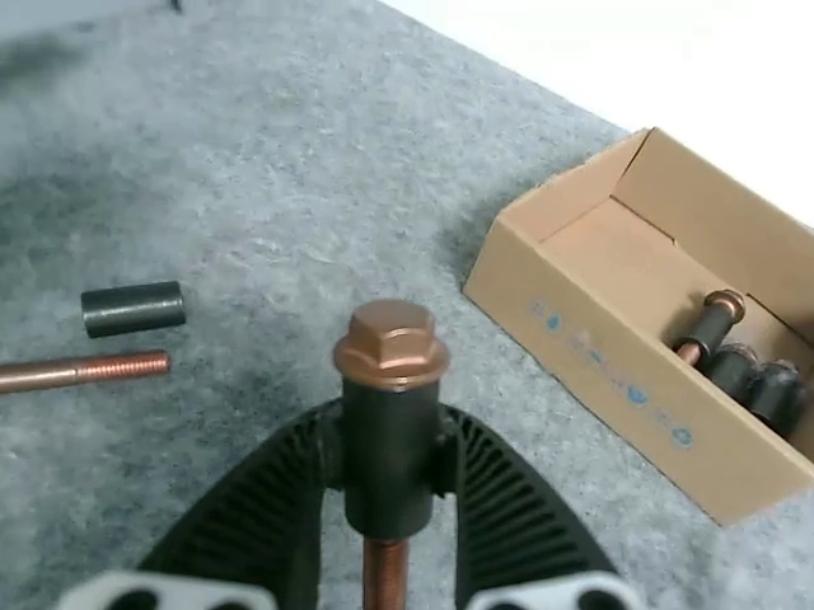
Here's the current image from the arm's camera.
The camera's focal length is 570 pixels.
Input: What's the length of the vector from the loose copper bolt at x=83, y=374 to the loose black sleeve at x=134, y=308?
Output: 2.9 cm
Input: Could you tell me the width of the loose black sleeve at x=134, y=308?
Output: 1.7 cm
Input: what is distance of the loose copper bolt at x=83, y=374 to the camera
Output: 20.3 cm
